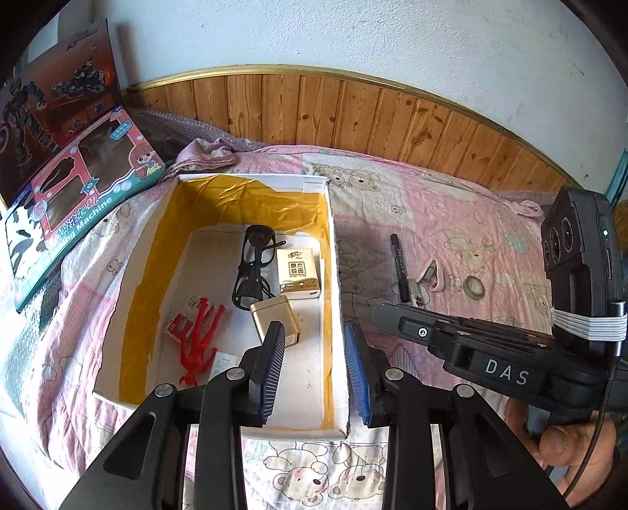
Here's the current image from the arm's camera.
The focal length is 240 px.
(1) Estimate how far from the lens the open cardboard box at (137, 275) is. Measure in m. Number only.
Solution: 0.224
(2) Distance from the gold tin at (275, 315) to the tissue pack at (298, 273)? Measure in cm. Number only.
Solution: 8.0
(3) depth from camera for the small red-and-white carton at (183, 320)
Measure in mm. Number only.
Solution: 280
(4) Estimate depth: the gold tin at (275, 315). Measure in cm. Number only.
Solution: 27.1
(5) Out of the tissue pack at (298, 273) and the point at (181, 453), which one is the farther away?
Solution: tissue pack at (298, 273)
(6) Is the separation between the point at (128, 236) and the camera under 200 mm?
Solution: No.
